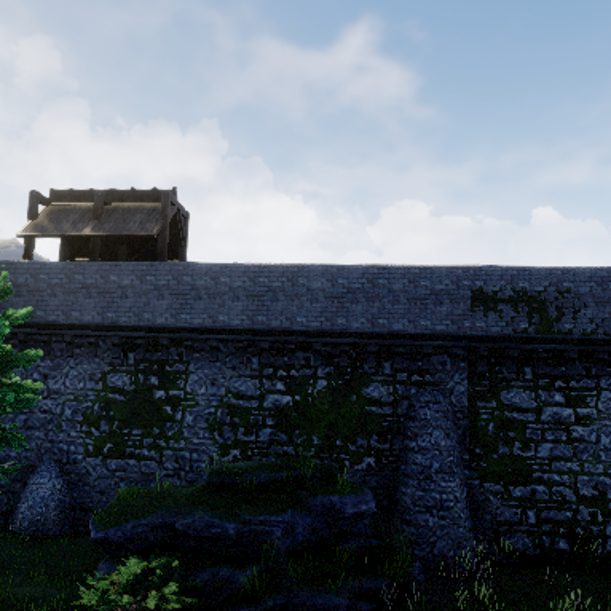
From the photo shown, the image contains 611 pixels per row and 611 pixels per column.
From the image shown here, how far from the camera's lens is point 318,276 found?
63.9 ft

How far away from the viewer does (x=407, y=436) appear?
18.5 meters

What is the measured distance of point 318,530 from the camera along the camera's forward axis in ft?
46.6

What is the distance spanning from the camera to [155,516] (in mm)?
13568

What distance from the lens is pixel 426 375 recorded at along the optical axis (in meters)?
19.2

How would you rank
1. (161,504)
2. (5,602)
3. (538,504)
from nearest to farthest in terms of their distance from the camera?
(5,602) → (161,504) → (538,504)

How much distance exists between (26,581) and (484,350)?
53.6ft

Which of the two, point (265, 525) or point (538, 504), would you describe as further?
point (538, 504)

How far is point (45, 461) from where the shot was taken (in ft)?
63.3

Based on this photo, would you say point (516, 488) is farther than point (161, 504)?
Yes

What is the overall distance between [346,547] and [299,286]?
30.8ft

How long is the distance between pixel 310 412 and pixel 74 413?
942 centimetres

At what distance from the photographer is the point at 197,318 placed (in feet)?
63.9

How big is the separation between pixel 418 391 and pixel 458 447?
7.64 feet

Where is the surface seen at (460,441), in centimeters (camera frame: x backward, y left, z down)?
(-1883, -552, 495)

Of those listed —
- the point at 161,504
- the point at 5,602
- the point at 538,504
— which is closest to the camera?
the point at 5,602

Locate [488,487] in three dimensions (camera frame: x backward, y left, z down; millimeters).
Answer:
(-18549, -6448, 6515)

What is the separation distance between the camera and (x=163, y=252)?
2084cm

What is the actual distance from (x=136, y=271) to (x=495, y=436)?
14.8 meters

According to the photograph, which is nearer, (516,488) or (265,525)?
(265,525)

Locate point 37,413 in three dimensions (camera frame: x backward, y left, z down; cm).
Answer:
(-1972, 1086, 442)

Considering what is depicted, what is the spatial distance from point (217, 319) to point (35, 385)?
281 inches

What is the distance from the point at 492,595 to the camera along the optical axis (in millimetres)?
14721
